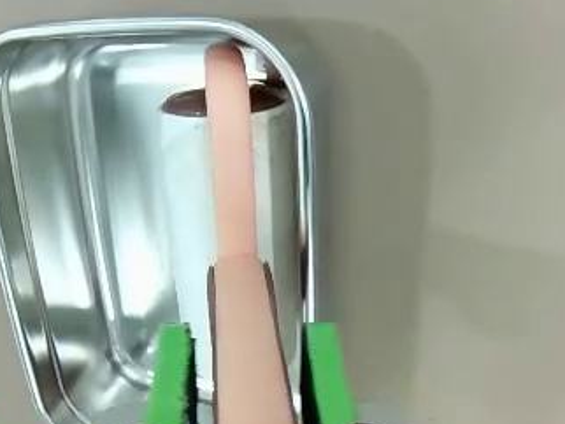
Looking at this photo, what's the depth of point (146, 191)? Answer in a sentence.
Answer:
Along the camera's viewing axis, point (146, 191) is 10.5 in out.
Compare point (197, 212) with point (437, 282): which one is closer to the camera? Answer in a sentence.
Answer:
Between point (437, 282) and point (197, 212), the nearer to the camera turns out to be point (197, 212).
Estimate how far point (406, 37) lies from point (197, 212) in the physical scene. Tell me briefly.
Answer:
Straight-line distance, point (197, 212) to point (406, 37): 3.6 in.
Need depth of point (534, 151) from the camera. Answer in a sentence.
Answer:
The distance from the camera to point (534, 151) is 8.2 in.
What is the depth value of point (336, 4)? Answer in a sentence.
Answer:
As far as I can tell, point (336, 4) is 8.4 in from the camera.
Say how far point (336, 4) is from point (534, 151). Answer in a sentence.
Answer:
distance from point (336, 4) to point (534, 151) is roughly 3.4 in
